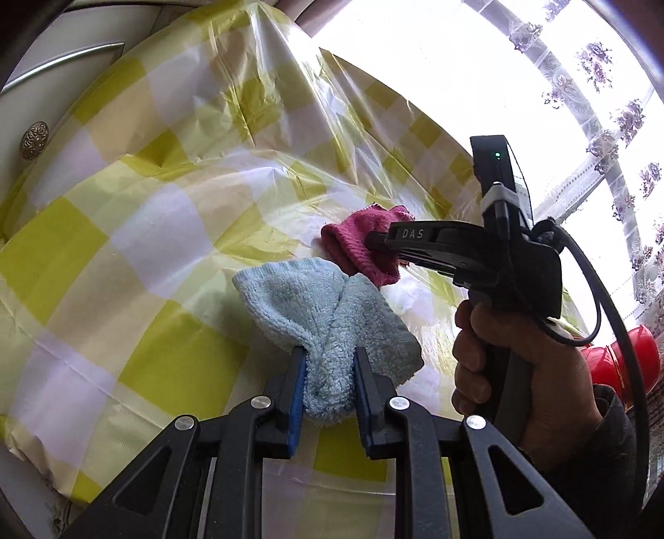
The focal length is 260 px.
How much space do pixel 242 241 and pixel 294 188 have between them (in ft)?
0.314

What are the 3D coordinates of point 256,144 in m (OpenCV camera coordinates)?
(-0.070, -0.140, 0.219)

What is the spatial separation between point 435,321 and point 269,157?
24.9 centimetres

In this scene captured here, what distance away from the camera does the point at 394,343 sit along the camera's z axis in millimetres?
130

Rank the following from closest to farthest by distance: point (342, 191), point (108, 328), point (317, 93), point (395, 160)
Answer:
point (108, 328)
point (317, 93)
point (342, 191)
point (395, 160)

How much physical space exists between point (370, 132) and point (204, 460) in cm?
47.7

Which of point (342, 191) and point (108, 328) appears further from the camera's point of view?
point (342, 191)

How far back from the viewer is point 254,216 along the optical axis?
197 millimetres

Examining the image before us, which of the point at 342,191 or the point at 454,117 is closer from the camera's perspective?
the point at 342,191

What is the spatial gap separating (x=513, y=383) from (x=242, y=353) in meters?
0.156

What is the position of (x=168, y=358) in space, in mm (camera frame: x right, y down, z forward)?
(-81, 37, 109)

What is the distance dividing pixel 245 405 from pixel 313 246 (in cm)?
16.8

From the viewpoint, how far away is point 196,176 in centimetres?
15.0

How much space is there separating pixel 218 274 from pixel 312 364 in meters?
0.088

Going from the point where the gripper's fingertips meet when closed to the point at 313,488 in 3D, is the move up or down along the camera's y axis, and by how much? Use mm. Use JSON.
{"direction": "down", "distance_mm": 76}

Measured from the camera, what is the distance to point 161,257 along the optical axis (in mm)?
122

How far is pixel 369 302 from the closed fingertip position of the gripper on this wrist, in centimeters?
3.6

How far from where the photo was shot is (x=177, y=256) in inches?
5.30

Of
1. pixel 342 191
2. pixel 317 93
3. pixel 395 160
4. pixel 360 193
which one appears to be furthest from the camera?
pixel 395 160

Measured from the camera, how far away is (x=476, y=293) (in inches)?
5.65

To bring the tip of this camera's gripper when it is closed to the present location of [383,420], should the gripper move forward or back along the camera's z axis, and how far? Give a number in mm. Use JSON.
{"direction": "back", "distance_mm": 56}

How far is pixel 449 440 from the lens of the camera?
0.206 ft

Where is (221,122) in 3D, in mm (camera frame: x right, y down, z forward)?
(-91, -140, 174)

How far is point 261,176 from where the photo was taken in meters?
0.202

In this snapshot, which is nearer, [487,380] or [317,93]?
[487,380]

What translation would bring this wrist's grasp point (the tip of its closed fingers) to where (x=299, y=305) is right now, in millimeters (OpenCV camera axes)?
(-14, -25, 0)

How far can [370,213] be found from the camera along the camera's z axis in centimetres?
25.1
